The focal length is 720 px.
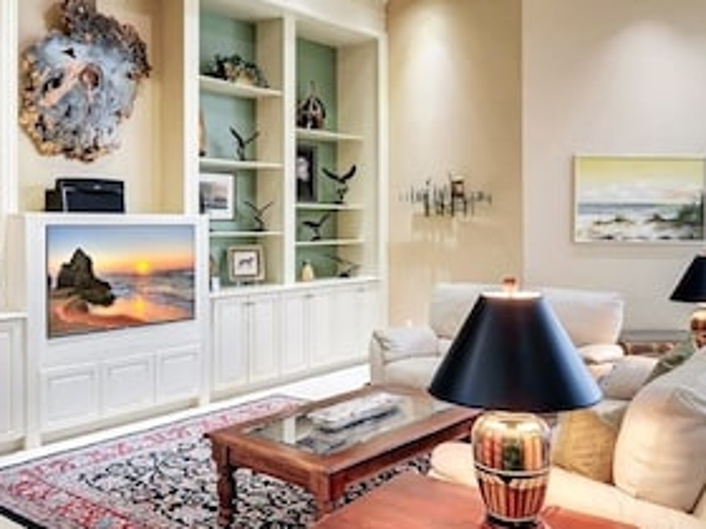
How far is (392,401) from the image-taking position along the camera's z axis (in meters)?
3.85

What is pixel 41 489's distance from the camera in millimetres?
3650

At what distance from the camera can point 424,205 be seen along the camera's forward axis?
23.1 feet

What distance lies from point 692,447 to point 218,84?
4.69m

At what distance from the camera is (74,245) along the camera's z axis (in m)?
4.53

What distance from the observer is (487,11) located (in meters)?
6.59

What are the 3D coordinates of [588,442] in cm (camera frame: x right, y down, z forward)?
(69, 52, 220)

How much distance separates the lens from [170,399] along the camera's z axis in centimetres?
517

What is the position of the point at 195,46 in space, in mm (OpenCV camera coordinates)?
(-1231, -1693, 5438)

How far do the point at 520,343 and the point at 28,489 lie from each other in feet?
9.68

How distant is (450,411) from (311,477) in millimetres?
1019

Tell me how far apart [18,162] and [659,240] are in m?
5.30

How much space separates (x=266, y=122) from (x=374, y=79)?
54.6 inches

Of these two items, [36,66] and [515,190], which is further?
[515,190]

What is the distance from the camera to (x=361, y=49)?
23.9 ft

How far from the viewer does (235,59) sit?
19.8ft

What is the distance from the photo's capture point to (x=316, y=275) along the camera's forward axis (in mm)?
7184

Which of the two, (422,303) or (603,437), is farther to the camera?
(422,303)

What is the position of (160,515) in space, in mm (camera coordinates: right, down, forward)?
(-910, 1164, 3361)

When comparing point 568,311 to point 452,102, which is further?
point 452,102

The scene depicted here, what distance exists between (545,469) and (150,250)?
12.4 feet

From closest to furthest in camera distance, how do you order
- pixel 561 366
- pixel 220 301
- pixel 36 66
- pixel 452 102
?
pixel 561 366, pixel 36 66, pixel 220 301, pixel 452 102

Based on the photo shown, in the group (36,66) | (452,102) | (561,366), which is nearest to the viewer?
(561,366)
